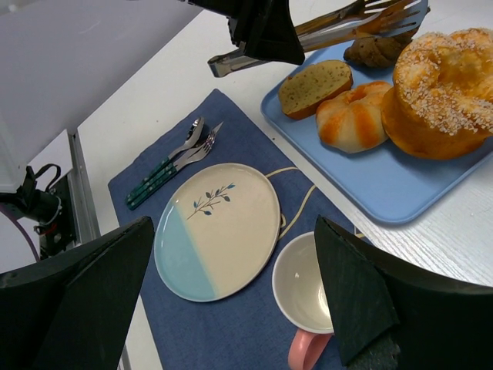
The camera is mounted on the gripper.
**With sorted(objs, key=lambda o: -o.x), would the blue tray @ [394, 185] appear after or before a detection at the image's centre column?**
before

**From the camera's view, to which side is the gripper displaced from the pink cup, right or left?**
left

